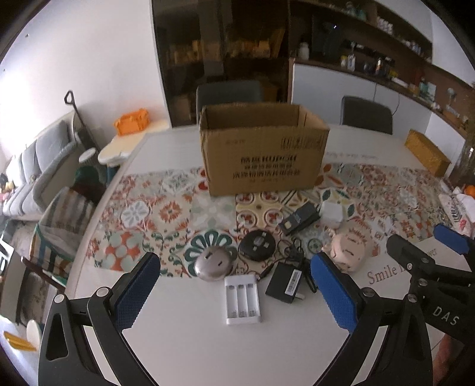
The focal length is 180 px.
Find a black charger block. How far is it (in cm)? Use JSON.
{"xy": [300, 219], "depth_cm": 28.7}
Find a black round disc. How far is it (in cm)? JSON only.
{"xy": [257, 245], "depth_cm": 27.3}
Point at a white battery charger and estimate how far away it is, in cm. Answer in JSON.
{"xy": [242, 299], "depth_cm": 23.4}
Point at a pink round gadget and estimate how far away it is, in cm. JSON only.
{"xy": [350, 251], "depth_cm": 24.0}
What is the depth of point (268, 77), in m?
1.03
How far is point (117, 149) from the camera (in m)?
1.14
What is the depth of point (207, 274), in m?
0.24
